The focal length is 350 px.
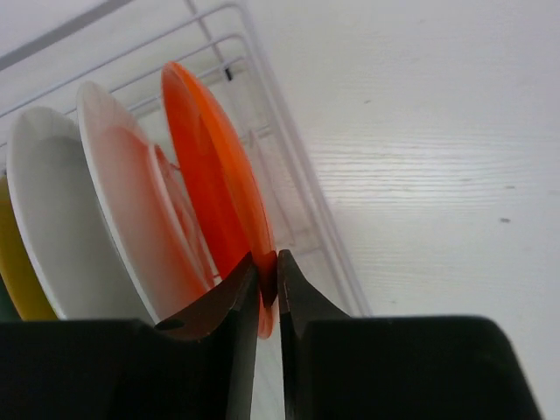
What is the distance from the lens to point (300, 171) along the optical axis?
297 mm

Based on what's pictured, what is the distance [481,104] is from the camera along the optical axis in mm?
278

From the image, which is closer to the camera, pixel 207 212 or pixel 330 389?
pixel 330 389

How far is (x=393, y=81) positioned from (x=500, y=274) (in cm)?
18.0

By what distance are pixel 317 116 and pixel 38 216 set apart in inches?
8.61

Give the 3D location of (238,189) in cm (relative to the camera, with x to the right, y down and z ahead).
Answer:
(-1.7, -0.9, 13.7)

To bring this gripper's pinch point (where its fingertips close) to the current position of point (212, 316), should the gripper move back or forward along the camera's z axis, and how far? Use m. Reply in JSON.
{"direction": "back", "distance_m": 0.070}

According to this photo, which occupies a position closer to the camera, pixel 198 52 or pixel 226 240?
pixel 226 240

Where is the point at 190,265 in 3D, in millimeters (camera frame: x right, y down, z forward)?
(-45, 26, 170)

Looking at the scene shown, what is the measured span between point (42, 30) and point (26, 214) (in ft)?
0.95

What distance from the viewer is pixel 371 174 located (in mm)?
290

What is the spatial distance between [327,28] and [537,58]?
169mm

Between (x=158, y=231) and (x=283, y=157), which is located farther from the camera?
(x=283, y=157)

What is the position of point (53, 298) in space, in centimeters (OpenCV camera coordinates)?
(-8.6, 3.2, 12.9)

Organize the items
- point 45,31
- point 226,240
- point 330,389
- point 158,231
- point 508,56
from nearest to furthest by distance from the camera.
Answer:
point 330,389, point 158,231, point 226,240, point 508,56, point 45,31

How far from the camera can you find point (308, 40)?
294 mm

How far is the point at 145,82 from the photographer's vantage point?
1.026 ft

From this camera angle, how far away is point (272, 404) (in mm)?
67

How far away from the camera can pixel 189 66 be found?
1.008ft

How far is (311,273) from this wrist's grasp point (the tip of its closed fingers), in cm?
15.5

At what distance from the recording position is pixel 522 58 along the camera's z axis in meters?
0.27

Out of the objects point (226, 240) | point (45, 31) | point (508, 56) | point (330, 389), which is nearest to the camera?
point (330, 389)

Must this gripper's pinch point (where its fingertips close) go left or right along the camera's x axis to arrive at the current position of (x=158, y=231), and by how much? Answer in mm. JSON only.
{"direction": "left", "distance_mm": 50}

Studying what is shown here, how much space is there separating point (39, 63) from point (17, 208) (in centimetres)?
27.1

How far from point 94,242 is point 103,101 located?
0.07 metres

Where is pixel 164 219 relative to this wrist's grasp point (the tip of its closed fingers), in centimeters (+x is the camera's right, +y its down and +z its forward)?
(-5.1, -1.6, 1.6)

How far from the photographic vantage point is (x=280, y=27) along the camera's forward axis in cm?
29.7
